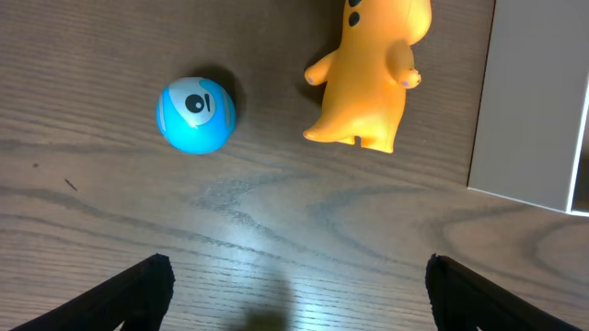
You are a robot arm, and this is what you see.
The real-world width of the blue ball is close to 5.5 cm.
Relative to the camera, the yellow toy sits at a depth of 20.8 cm.
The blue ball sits 20.7 cm from the camera.
